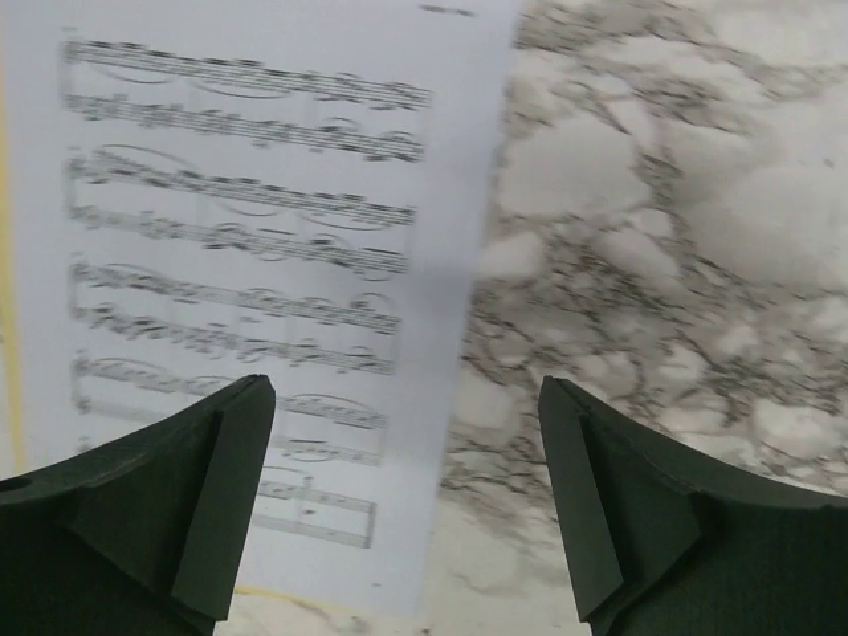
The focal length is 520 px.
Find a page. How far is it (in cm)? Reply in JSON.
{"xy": [248, 179], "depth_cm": 21.7}
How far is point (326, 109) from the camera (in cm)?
20.7
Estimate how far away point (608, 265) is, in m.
0.21
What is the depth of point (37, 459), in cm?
26.3
